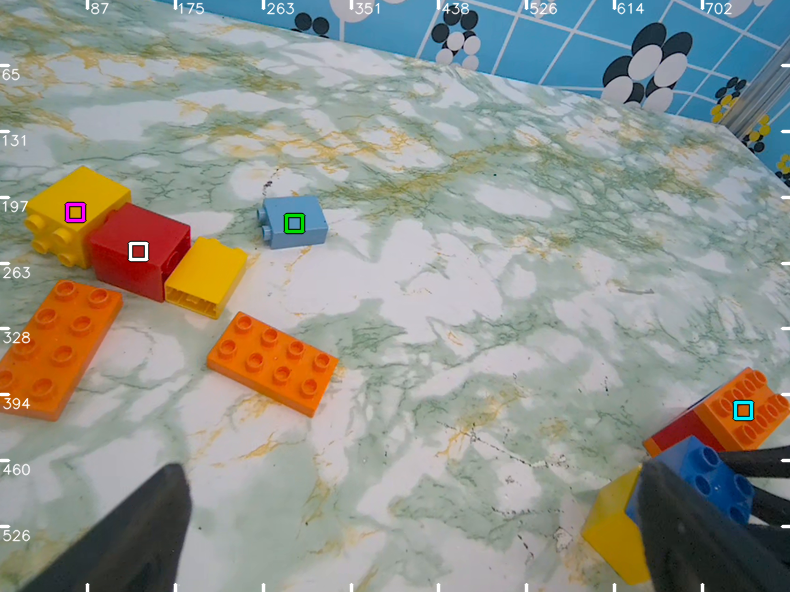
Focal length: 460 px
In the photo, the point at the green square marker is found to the left of the gripper.
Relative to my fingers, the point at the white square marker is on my left.
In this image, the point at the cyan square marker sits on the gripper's right.
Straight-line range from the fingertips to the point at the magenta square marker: 24.6 cm.
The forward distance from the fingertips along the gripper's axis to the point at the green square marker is 22.4 cm.
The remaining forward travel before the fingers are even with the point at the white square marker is 15.5 cm.
